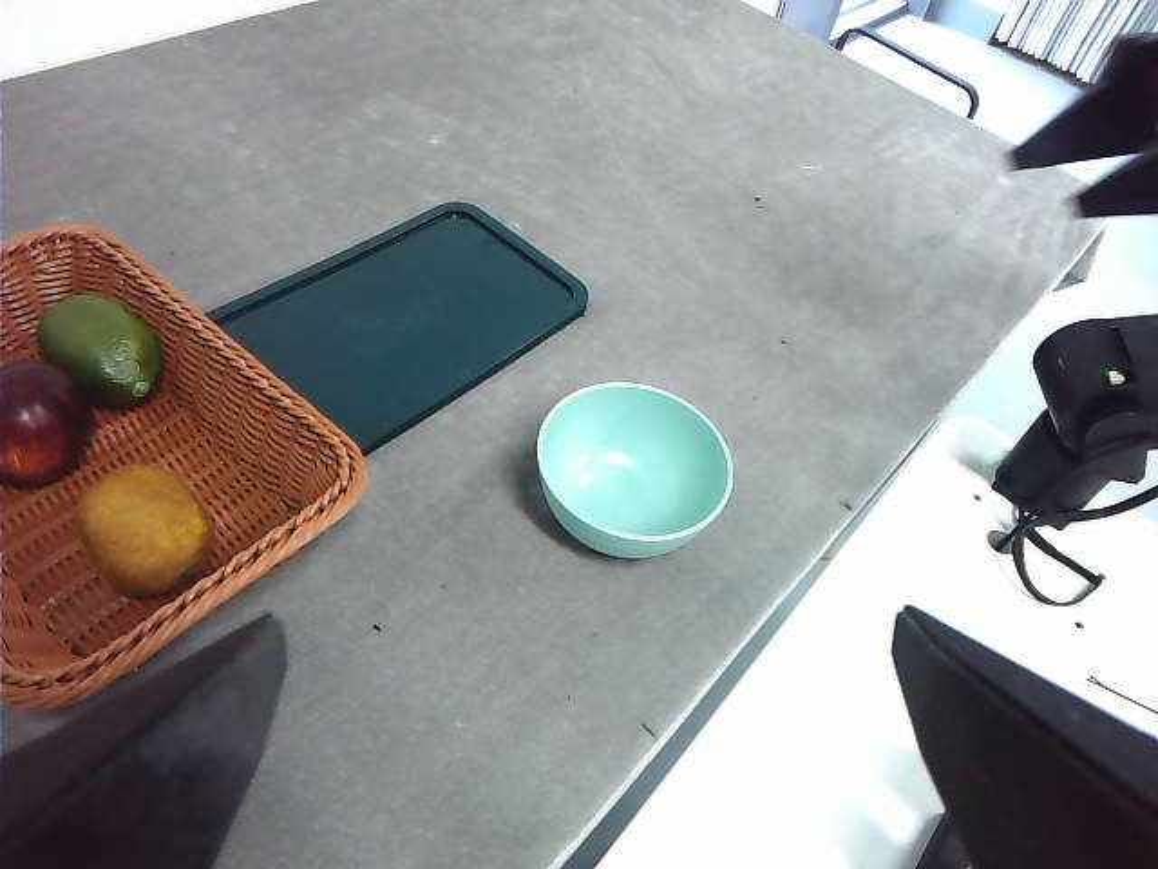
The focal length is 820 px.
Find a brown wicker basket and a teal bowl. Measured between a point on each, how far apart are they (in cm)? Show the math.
Brown wicker basket: at (275, 471), depth ≈ 48.0 cm
Teal bowl: at (634, 462), depth ≈ 54.4 cm
Gap in the image plane ≈ 21.2 cm
Depth gap = 54.4 - 48.0 = 6.4 cm
Straight-line distance = √(gap in the image plane² + depth gap²) = √(21.2² + 6.4²) = 22.1 cm
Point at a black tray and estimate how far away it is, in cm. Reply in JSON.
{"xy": [384, 330], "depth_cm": 59.5}
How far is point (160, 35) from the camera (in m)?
0.803
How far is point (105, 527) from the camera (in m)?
0.408
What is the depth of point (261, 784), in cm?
39.4
